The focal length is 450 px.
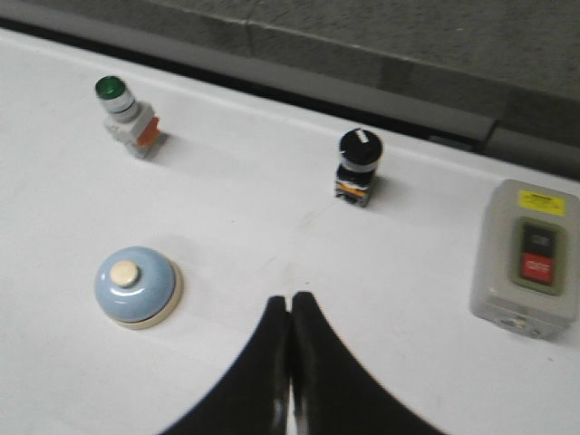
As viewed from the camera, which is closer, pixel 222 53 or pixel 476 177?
pixel 476 177

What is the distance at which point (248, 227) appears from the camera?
0.389 m

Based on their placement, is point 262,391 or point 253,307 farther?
point 253,307

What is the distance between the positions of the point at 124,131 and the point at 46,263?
129mm

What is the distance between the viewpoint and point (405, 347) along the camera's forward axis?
33.5 centimetres

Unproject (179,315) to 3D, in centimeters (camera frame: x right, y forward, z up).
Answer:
(-8.5, 35.3, -8.6)

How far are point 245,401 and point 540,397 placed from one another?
0.325 meters

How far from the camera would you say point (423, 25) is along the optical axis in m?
0.370

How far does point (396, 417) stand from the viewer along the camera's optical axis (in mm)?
63

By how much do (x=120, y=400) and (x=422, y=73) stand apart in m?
0.336

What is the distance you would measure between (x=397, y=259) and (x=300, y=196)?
3.98 inches

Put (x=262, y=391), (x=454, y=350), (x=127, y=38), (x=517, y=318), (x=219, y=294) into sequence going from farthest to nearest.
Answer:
(x=127, y=38), (x=219, y=294), (x=454, y=350), (x=517, y=318), (x=262, y=391)

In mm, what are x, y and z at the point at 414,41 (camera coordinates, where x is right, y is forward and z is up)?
(102, 361, 133)

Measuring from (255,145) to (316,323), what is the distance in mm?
351

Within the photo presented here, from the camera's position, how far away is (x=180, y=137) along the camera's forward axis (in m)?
0.442

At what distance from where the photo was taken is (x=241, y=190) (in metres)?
0.408

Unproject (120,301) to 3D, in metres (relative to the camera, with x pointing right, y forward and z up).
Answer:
(-0.121, 0.327, -0.069)

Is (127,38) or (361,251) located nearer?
(361,251)

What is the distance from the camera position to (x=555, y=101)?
33.1 centimetres

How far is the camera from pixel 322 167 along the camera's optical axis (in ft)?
1.371

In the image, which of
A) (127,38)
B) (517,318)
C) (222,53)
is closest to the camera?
(517,318)

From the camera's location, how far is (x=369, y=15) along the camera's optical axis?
1.243ft

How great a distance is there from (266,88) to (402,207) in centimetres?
18.8
